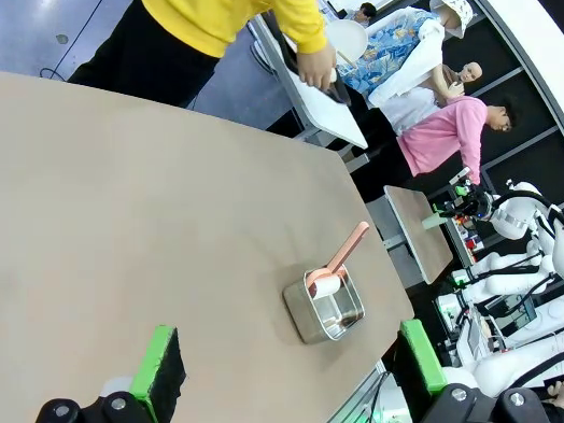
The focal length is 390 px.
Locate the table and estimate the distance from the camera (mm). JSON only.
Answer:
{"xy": [102, 198], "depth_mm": 443}

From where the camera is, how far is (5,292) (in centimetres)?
29.5

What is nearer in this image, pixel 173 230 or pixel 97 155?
pixel 97 155

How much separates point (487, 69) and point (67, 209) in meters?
4.134

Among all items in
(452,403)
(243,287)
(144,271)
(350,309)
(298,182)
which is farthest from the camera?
(298,182)

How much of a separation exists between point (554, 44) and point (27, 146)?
4.291 m

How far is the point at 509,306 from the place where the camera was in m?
2.635

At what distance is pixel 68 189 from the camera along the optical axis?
1.331 feet

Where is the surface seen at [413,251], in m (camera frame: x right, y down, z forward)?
(0.700, 0.208, 1.990)

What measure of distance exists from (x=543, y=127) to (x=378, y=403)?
11.674ft

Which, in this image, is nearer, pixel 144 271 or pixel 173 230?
pixel 144 271

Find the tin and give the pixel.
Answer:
(324,307)

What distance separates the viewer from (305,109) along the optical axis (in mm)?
1347

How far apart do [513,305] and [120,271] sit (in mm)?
3033

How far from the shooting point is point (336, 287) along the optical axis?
72.4 cm

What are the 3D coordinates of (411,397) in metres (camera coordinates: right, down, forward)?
(0.041, 0.059, 0.110)

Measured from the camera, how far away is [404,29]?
2.189 meters

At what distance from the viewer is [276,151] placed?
0.896m

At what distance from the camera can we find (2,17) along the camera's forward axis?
1.338m
